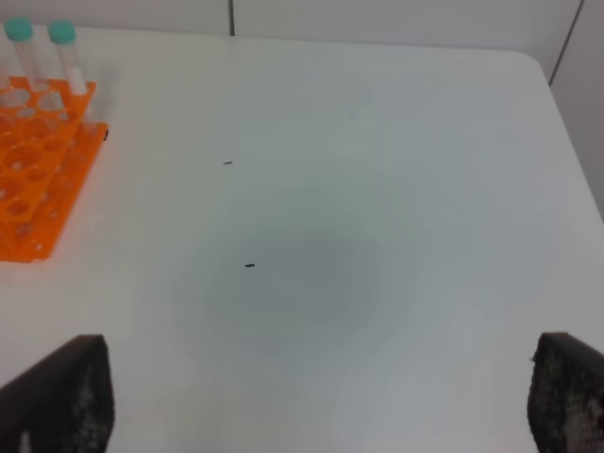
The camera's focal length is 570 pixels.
Which would the camera see as farther away: pixel (x=403, y=346) or pixel (x=94, y=379)?
pixel (x=403, y=346)

Pixel (x=269, y=104) further away than the rack at (x=33, y=179)? Yes or no?
yes

As seen in the photo, which lies farther from the camera: pixel (x=161, y=96) or pixel (x=159, y=183)?
pixel (x=161, y=96)

What's the distance between pixel (x=403, y=346) and the rack at (x=33, y=179) (inches)? A rough figure will do.
13

Pixel (x=33, y=55) — depth (inches)? A rough figure will do.
20

What's the distance from my viewpoint to pixel (x=256, y=210) (inches)? A rough figure will do.
20

how far pixel (x=159, y=183) from pixel (x=256, y=210)
(Unit: inches) A rough figure will do.
4

